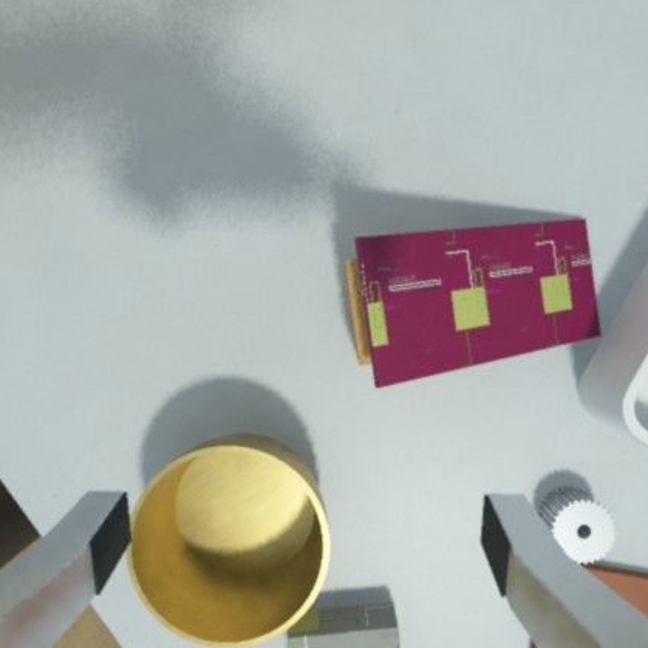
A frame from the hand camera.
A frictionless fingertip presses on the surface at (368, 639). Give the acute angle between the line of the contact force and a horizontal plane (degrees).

Roughly 89 degrees

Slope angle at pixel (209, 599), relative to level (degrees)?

Roughly 81 degrees

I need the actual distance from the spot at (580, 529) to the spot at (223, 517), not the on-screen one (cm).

Roughly 22.2 cm

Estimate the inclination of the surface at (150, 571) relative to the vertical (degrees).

Roughly 4 degrees

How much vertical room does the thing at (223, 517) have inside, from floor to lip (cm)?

Roughly 5.2 cm

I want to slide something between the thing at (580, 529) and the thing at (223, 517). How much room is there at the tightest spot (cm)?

Roughly 13.4 cm

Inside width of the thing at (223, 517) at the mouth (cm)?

Roughly 10.2 cm

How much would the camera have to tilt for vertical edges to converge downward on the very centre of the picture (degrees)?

Roughly 3 degrees

